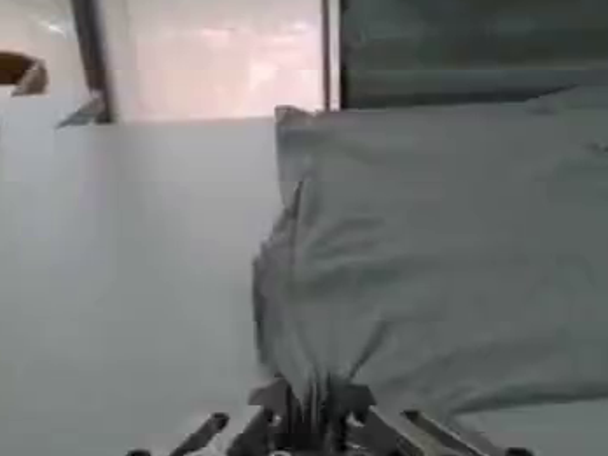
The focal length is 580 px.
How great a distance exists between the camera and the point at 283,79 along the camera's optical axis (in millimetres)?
1738

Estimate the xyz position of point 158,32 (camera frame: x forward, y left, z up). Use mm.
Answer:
(1703, 431, 573)

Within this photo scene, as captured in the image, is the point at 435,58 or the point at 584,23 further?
the point at 584,23

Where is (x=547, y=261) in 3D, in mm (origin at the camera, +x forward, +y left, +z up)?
(319, -132, -18)

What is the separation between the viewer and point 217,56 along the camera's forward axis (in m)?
1.723

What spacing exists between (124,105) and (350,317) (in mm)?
1686

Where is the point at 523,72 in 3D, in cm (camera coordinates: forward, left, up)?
(114.3, -41.9, 29.7)

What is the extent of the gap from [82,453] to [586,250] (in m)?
0.280

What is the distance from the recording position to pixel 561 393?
22.1 centimetres

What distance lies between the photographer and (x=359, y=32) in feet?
4.857

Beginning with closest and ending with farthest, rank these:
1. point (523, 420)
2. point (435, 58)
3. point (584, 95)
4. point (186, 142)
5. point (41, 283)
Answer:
point (523, 420) < point (41, 283) < point (186, 142) < point (584, 95) < point (435, 58)

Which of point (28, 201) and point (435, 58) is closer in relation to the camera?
point (28, 201)

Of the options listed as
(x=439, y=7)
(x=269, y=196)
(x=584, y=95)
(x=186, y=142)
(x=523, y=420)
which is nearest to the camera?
(x=523, y=420)

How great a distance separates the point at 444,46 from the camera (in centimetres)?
137.4

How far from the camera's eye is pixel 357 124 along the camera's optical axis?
593mm

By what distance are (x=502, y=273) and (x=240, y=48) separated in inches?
60.31

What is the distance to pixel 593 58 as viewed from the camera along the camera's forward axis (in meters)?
1.206

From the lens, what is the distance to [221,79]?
1.748 metres

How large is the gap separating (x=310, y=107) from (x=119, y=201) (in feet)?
4.519

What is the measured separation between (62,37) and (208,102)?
477mm

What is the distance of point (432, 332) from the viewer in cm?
25.9

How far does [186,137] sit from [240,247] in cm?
26.7
